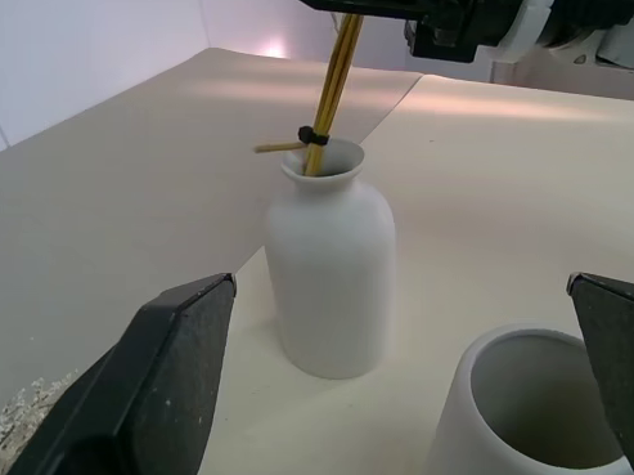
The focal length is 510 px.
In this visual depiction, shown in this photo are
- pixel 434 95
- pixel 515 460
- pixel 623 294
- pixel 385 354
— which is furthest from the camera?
pixel 434 95

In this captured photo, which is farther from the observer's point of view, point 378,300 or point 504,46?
point 378,300

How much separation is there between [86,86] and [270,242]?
0.591m

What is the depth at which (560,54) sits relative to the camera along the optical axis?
23.0cm

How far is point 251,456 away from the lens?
293 millimetres

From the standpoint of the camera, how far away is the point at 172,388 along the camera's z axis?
0.070 metres

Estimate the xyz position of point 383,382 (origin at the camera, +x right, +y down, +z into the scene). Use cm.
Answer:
(4.4, 9.4, 32.4)

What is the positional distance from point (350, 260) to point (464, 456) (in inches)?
5.79

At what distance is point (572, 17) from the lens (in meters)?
0.199

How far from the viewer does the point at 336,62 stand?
210 mm

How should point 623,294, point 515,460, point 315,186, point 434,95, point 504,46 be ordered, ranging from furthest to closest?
point 434,95, point 315,186, point 504,46, point 515,460, point 623,294

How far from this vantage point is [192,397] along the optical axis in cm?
7.7

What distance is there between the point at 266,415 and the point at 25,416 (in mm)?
130

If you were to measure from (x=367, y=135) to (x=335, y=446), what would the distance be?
428 millimetres

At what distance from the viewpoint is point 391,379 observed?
326mm

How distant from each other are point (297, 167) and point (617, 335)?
0.218 metres

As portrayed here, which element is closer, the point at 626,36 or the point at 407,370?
the point at 626,36

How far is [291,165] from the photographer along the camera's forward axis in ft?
0.930

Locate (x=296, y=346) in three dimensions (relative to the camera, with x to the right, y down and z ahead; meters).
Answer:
(-0.012, 0.069, 0.320)

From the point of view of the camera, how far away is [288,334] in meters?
0.318

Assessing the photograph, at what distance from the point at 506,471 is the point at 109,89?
0.791 meters

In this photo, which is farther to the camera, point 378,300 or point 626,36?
point 378,300

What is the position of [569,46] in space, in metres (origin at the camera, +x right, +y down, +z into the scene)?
(0.112, -0.085, 0.220)
